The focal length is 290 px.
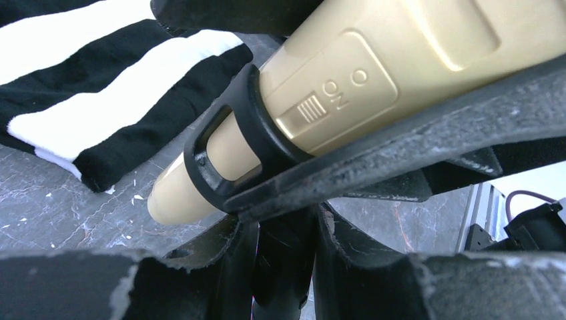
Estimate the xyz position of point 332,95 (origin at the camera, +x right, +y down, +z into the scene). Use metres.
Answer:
(0.011, -0.015, 0.068)

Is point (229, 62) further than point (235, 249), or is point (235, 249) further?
point (229, 62)

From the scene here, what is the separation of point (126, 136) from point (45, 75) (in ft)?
0.383

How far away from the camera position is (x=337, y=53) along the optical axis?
6.3 cm

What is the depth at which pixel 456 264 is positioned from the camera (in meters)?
0.033

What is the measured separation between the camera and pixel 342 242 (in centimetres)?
8.1

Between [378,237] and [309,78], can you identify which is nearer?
[309,78]

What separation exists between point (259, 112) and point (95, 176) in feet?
0.766

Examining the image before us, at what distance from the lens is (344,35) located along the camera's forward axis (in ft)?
0.198

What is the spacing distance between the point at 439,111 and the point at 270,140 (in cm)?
4.1

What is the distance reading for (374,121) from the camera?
0.064 m

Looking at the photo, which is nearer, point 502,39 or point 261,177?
point 502,39

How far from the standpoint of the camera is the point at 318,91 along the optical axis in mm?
69

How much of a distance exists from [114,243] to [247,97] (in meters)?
0.238

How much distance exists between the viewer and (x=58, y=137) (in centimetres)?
24.3

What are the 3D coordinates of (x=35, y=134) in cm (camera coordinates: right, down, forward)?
(-21.1, -2.2, 23.8)

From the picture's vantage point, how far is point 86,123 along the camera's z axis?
0.267m

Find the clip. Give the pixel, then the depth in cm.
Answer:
(259, 123), 7.7 cm
